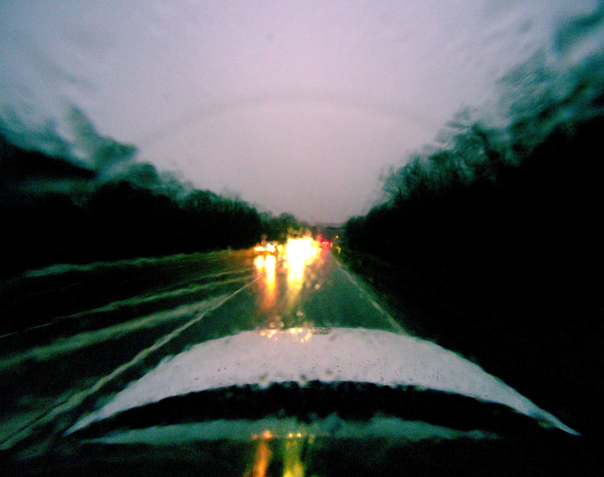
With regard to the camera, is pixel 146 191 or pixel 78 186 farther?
pixel 146 191

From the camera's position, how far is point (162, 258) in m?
22.9

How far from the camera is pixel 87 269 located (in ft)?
54.8

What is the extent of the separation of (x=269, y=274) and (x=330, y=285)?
4.31 meters

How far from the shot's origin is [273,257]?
2776 cm

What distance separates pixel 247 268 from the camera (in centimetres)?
1276

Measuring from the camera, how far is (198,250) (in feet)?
98.4

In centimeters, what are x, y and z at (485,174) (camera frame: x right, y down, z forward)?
(703, -240, 871)

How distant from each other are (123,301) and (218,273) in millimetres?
5266

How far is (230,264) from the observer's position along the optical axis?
2787 centimetres

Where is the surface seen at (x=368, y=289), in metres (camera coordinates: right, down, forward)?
(2.05, 1.55, 7.11)

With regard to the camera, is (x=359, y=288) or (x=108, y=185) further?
(x=108, y=185)

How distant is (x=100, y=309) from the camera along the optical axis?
18.7 feet

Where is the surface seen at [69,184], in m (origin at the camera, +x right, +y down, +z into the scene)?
(-16.77, -3.86, 17.44)

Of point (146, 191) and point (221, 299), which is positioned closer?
point (221, 299)

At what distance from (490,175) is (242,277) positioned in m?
10.4

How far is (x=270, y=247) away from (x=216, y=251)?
893 cm

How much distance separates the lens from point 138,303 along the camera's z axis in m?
6.30

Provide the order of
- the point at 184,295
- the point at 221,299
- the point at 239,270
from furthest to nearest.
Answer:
the point at 239,270
the point at 184,295
the point at 221,299

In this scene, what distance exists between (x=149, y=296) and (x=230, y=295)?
2.33 metres

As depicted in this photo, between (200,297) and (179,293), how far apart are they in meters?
1.12

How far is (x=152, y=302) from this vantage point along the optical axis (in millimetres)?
6535

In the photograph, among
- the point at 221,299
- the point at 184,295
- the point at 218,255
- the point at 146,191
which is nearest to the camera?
the point at 221,299
